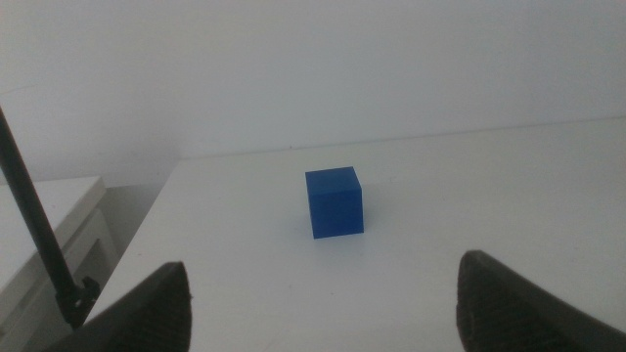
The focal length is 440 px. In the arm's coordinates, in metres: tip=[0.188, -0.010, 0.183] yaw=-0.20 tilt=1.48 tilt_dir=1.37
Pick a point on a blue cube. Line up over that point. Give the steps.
Blue cube: pixel (335, 202)
Where the gripper would land: below the picture
Gap right in the picture ≈ 0.008 m
Gap up in the picture ≈ 0.271 m
Picture right, in the arm's axes = (cos(yaw), sin(yaw)) = (cos(-0.20), sin(-0.20)) = (0.980, -0.199)
Picture up, in the arm's axes = (-sin(yaw), cos(yaw)) = (0.199, 0.980)
Move = gap right × picture right + gap up × picture up = 0.008 × (0.980, -0.199) + 0.271 × (0.199, 0.980) = (0.062, 0.264) m
Goal = tip + move = (0.188, -0.010) + (0.062, 0.264) = (0.250, 0.254) m
Length of the move = √(0.062² + 0.264²) = 0.271 m
Lined up before moving (within 0.02 m)? 0.271 ≥ 0.02, so no
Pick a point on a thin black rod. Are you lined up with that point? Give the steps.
Thin black rod: pixel (35, 220)
Where the gripper would land: below the picture
Gap right in the picture ≈ -0.266 m
Gap up in the picture ≈ 0.256 m
Picture right, in the arm's axes = (cos(yaw), sin(yaw)) = (cos(-0.20), sin(-0.20)) = (0.980, -0.199)
Picture up, in the arm's axes = (-sin(yaw), cos(yaw)) = (0.199, 0.980)
Move = gap right × picture right + gap up × picture up = -0.266 × (0.980, -0.199) + 0.256 × (0.199, 0.980) = (-0.210, 0.304) m
Goal = tip + move = (0.188, -0.010) + (-0.210, 0.304) = (-0.022, 0.294) m
Length of the move = √((-0.210)² + 0.304²) = 0.369 m
Lined up (within 0.02 m)? 0.369 ≥ 0.02, so no
